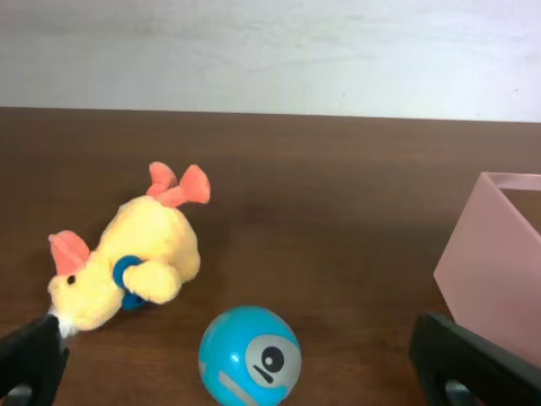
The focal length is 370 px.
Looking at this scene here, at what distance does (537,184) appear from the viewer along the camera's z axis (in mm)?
270

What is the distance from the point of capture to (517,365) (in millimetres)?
68

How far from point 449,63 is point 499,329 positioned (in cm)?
45.4

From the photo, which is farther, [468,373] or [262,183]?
[262,183]

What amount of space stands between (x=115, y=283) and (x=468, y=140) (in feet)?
1.72

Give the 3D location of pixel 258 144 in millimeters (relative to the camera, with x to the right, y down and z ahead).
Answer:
(-17, -80, 505)

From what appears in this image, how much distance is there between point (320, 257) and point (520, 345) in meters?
0.15

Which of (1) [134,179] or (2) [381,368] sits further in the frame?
(1) [134,179]

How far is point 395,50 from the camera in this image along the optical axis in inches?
21.79

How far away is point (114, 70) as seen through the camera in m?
0.56

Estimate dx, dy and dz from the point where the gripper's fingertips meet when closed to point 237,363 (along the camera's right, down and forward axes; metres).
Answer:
(-0.009, 0.048, 0.090)

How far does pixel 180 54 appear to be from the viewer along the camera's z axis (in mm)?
547

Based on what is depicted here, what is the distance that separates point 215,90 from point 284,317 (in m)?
0.41

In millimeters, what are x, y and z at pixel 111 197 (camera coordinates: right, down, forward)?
(-174, -6, 385)

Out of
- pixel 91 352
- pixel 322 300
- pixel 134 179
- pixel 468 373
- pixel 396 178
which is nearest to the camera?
pixel 468 373

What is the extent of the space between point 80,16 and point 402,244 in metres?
0.53

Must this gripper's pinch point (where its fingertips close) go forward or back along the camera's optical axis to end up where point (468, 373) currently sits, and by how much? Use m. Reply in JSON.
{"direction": "back", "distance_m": 0.018}

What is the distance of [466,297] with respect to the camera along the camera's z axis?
0.27 metres

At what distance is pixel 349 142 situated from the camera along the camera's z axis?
527 millimetres

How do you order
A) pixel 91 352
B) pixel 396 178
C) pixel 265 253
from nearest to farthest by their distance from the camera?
pixel 91 352
pixel 265 253
pixel 396 178

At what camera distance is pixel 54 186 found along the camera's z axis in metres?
0.40

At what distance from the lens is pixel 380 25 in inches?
21.01

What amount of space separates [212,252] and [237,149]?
7.95 inches

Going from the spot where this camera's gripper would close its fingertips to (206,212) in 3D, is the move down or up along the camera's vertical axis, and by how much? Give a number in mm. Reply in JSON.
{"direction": "up", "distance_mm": 24}

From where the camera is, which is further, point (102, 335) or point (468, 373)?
point (102, 335)

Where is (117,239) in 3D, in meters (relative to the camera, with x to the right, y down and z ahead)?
(-0.109, 0.026, 0.251)

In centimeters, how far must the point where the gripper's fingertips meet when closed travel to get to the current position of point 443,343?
4.8
